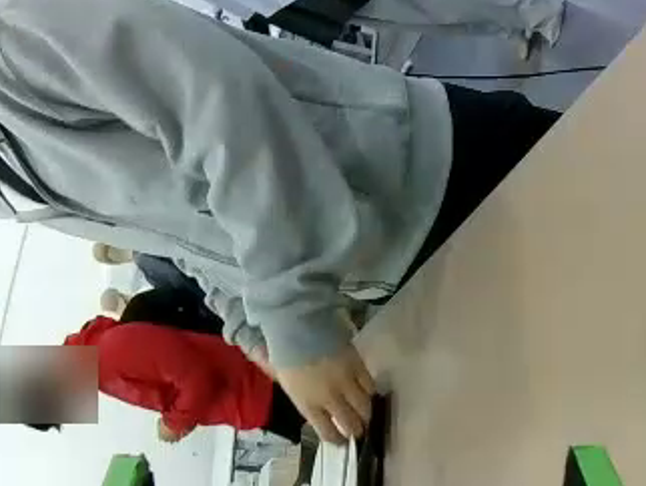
Between the surface at (x=360, y=81) and the surface at (x=259, y=137), the one that lies farther from the camera is the surface at (x=360, y=81).
Between the surface at (x=500, y=7) and the surface at (x=464, y=434), the one that lies farther from the camera is the surface at (x=500, y=7).
Between the surface at (x=484, y=260) and the surface at (x=362, y=480), the one that lies farther from the camera is the surface at (x=362, y=480).
The camera is separated from the surface at (x=486, y=314) by 0.658 metres.
The surface at (x=360, y=81) and the surface at (x=484, y=260) are 0.296 metres apart.
